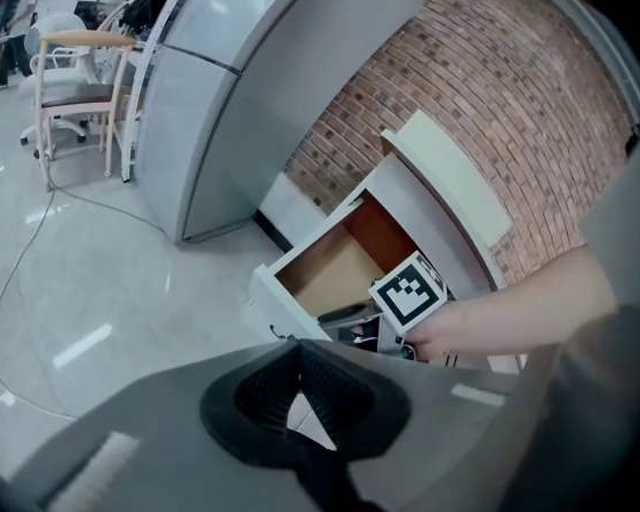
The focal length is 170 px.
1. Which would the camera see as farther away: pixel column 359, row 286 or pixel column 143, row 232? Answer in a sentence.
The more distant is pixel column 143, row 232.
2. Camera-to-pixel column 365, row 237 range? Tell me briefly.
43.3 centimeters.
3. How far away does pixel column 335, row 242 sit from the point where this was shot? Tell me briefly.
41.0 centimeters from the camera.
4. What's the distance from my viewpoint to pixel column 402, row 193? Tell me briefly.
About 29.1 centimeters from the camera.
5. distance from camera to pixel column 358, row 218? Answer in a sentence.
The camera is 41.1 centimeters from pixel column 358, row 218.
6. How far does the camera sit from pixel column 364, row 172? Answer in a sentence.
I'd estimate 79.2 centimeters.
